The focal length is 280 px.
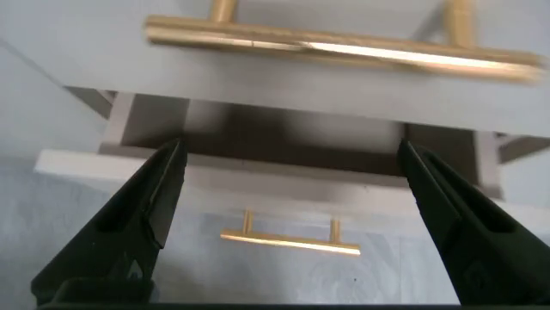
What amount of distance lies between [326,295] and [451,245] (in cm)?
65.8

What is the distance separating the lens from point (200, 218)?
72.8cm

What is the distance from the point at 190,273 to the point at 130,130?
0.53 meters

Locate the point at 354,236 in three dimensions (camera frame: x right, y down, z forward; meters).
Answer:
(0.199, 0.203, 0.692)

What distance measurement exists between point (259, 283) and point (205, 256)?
15.2 cm

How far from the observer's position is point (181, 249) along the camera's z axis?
71.9 cm

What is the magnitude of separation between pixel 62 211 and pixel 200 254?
40.5cm

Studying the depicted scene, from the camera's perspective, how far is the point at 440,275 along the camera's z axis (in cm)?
66.6

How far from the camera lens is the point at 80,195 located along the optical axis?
0.77 metres

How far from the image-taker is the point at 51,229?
74.8cm

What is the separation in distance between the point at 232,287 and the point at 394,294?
0.39 metres

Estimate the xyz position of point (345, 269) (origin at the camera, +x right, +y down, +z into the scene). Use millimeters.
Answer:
(173, 278, 679)

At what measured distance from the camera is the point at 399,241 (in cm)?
68.5

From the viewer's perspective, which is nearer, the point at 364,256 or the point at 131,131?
the point at 131,131

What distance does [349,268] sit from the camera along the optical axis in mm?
679

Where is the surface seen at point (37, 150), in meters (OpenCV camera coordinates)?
(-0.335, -0.006, 0.395)

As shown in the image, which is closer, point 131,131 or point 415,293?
point 131,131

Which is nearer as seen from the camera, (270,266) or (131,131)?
(131,131)

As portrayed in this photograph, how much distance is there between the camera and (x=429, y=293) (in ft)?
2.16

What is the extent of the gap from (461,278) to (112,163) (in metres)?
0.24

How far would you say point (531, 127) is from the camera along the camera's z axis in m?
0.18
